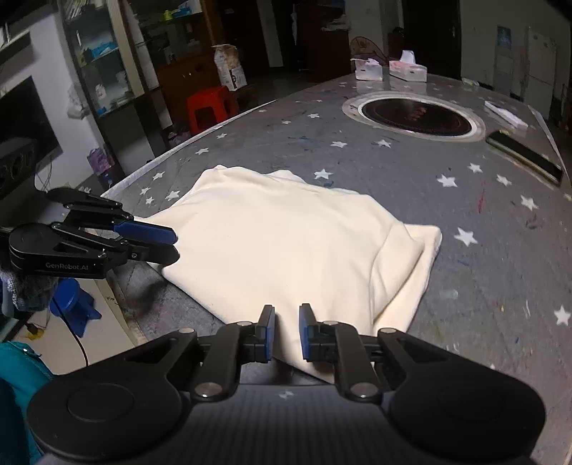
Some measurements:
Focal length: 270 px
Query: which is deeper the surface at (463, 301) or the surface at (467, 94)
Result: the surface at (467, 94)
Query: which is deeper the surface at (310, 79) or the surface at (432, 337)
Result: the surface at (310, 79)
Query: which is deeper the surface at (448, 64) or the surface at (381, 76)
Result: the surface at (448, 64)
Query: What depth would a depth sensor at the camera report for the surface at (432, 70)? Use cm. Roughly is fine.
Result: approx. 327 cm
